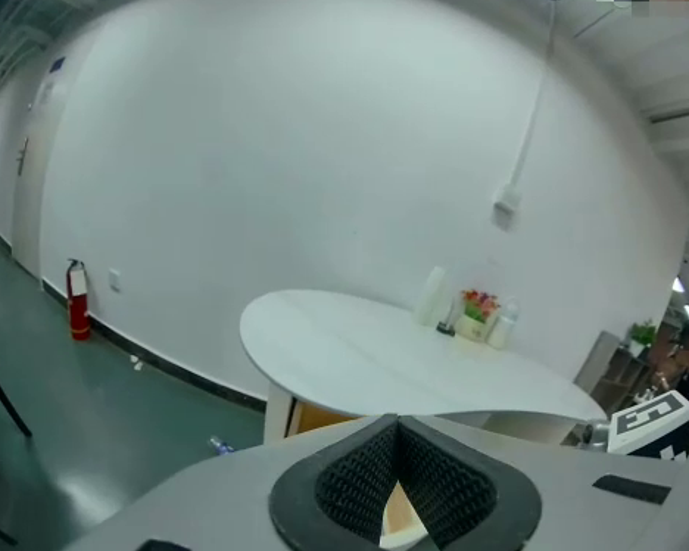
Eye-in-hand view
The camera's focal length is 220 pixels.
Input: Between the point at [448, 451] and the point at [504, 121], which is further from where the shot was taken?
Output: the point at [504, 121]
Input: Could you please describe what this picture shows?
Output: The picture shows a wide-angle view of an indoor space with a white, curved-edge table against a plain wall, a potted plant with colourful flowers and white containers on the table, a red fire extinguisher on the green floor, and a dark gripper in the foreground.
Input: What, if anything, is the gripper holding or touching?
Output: The gripper does not appear to be holding anything.
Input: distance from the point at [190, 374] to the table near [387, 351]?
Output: 1073 mm
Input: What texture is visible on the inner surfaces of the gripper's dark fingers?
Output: A raised, grid-like texture
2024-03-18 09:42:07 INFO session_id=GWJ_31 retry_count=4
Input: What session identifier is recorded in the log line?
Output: The recorded session identifier is GWJ_31.
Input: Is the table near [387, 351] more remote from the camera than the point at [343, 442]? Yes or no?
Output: yes
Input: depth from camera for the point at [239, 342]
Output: 938 mm
